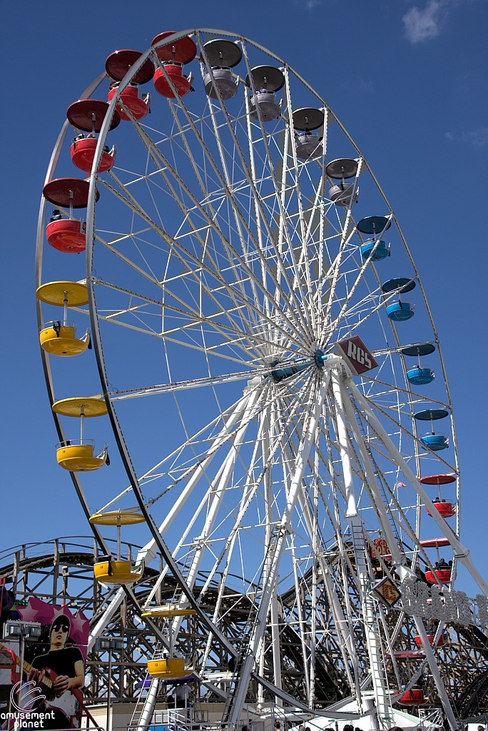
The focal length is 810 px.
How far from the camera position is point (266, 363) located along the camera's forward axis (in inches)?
704

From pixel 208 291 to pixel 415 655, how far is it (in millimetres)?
9437

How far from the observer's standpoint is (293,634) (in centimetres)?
2891

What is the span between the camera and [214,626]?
1309cm

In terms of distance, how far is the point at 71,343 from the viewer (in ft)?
43.9

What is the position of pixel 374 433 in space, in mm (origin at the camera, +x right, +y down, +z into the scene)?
(2846, 1481, 17562)

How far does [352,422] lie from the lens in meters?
16.7

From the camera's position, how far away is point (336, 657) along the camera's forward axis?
1148 inches

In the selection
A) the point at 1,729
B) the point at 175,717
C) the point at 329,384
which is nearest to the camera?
the point at 1,729

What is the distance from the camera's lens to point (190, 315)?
48.6 feet

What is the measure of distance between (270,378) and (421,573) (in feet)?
29.6

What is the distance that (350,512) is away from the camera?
14.9 m

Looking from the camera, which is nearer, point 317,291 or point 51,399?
point 51,399

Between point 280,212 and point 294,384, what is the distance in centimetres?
377

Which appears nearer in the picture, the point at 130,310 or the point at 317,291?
the point at 130,310

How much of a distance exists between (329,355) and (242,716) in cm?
1037

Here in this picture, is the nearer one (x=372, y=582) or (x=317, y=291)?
(x=372, y=582)

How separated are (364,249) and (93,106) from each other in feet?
27.7

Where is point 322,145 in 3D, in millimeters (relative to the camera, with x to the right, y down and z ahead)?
(1863, -5249, 19266)

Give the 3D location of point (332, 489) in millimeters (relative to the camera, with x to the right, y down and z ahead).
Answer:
(1916, 2670, 17422)

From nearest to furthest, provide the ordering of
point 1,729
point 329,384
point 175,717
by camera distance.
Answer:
point 1,729
point 175,717
point 329,384

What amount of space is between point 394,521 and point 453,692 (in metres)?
16.1

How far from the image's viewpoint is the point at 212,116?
1750 cm
